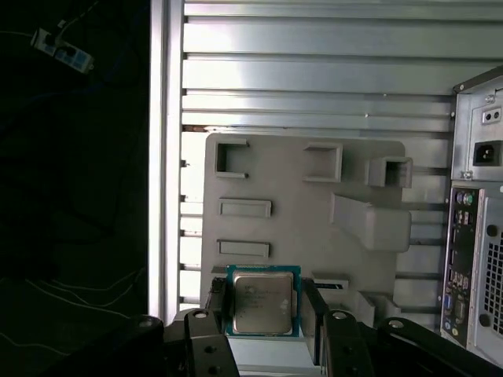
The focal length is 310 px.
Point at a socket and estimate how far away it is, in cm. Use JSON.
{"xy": [79, 60], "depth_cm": 116.1}
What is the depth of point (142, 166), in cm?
119.2
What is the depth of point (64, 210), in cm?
121.5
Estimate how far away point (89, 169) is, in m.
1.196
